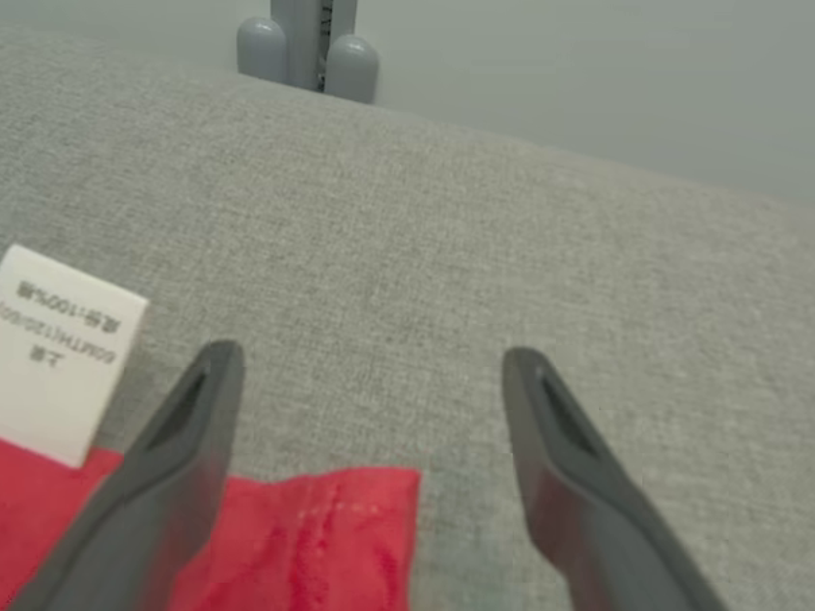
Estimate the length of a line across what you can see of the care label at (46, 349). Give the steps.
Physical size ≈ 3.1 cm
Endpoints: (8, 441), (80, 271)
Apparent size = √((80 − 8)² + (441 − 271)²) = 185 px
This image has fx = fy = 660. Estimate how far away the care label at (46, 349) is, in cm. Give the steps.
Distance = focal length × physical size ÷ apparent size = 660 × 3.1 ÷ 185 = 11.1 cm
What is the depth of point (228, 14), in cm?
48.9
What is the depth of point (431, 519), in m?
0.120
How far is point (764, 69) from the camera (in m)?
0.436
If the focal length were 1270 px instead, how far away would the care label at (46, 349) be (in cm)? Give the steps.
Distance = focal length × physical size ÷ apparent size = 1270 × 3.1 ÷ 185 = 21.3 cm
